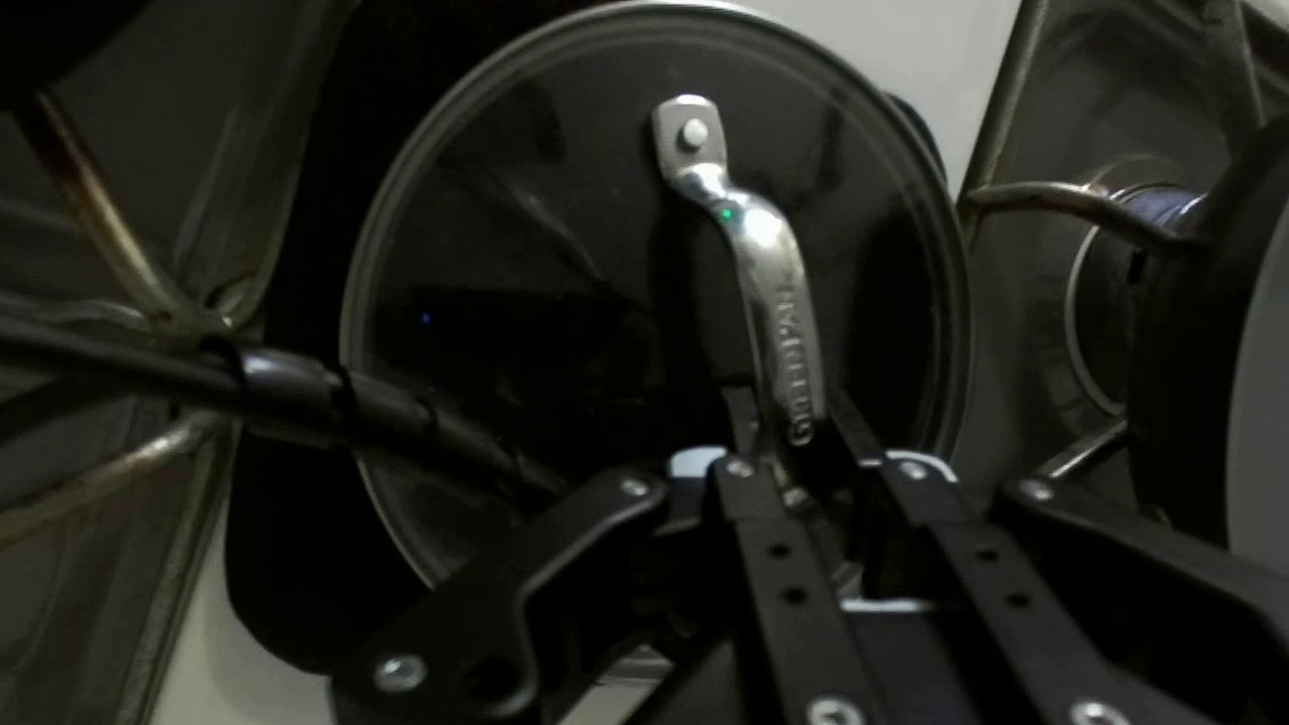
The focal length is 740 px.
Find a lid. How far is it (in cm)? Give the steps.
Position in the image: (544, 303)
Opposite edges: (354, 260), (953, 214)
Size in the image = √((953 - 354)² + (260 - 214)²) = 601 px
True size ≈ 15.8 cm
Depth = focal length · true size / size in the image = 740 · 15.8 / 601 = 19.5 cm
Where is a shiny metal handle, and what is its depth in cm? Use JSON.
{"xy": [749, 218], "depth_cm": 16.1}
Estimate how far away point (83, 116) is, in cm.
16.4
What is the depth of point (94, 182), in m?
0.128
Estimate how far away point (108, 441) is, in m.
0.173
